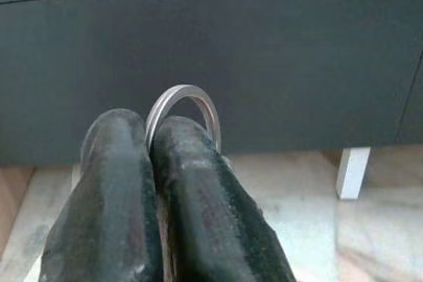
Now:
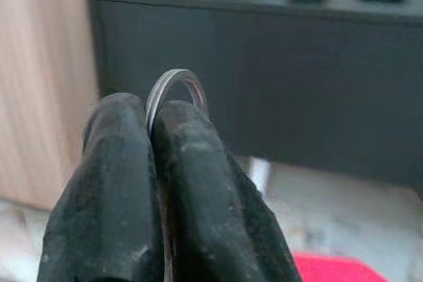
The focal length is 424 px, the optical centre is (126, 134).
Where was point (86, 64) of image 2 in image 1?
out of view
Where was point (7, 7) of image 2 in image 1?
out of view
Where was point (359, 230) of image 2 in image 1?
[278, 209]
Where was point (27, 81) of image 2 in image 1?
out of view
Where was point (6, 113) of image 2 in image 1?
out of view
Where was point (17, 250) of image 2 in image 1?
out of view
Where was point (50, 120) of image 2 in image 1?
out of view
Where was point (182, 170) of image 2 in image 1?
on the gripper
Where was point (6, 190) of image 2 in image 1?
out of view
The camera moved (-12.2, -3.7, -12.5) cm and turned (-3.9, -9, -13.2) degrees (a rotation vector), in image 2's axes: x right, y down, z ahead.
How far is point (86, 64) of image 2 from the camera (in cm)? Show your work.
Same point in image 1: out of view, so can't triangulate
Estimated depth ~ 87.4 cm
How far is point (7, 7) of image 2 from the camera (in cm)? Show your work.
Same point in image 1: out of view, so can't triangulate
Estimated depth ~ 68.8 cm
